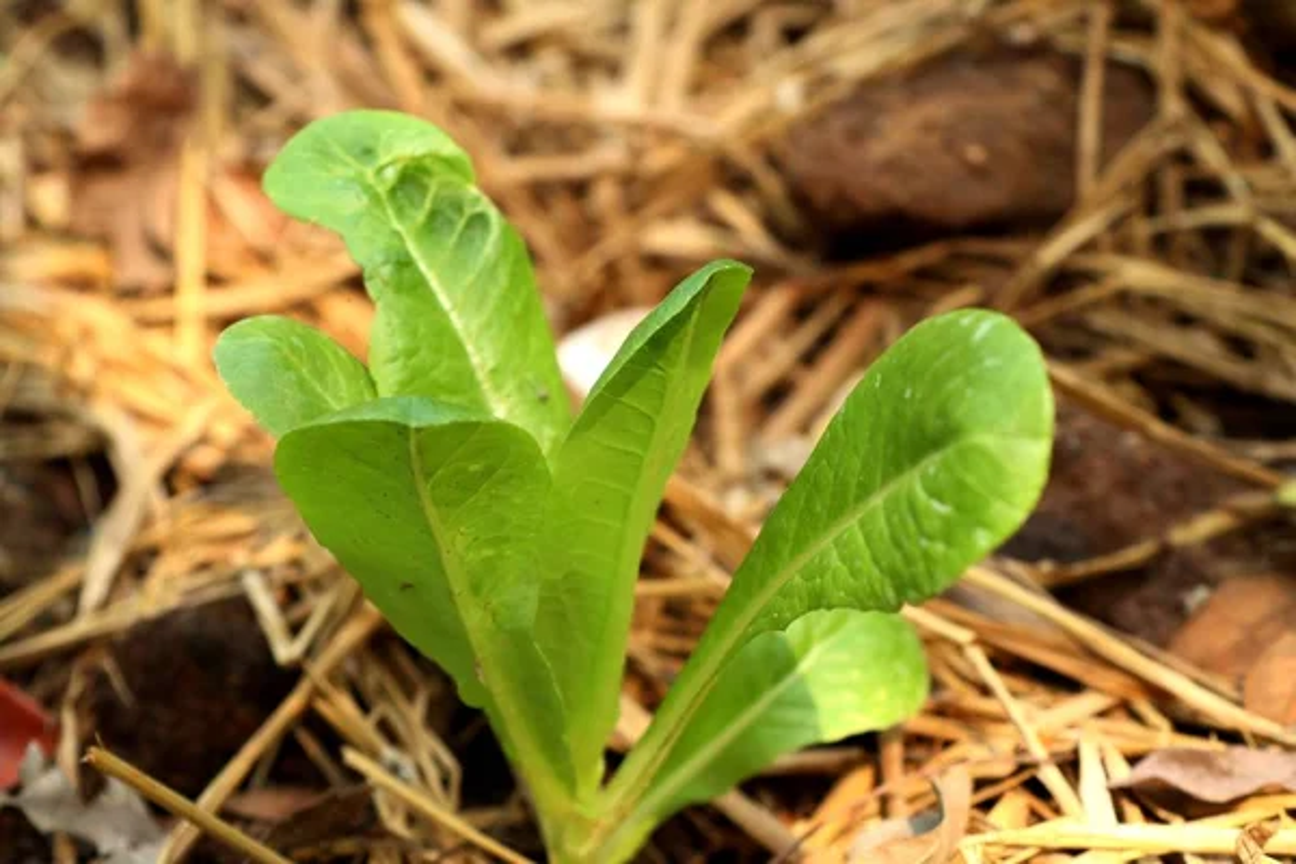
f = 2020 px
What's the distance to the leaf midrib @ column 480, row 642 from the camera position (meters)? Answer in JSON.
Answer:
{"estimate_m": 0.290}
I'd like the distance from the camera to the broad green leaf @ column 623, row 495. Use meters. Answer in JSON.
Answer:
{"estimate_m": 0.291}
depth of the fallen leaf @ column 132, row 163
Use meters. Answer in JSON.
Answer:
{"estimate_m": 0.457}
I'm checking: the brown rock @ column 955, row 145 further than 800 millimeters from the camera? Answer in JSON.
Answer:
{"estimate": false}
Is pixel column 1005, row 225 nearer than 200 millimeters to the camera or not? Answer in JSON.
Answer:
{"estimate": false}
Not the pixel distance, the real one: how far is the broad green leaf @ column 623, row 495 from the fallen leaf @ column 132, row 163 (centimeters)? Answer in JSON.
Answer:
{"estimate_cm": 21.3}
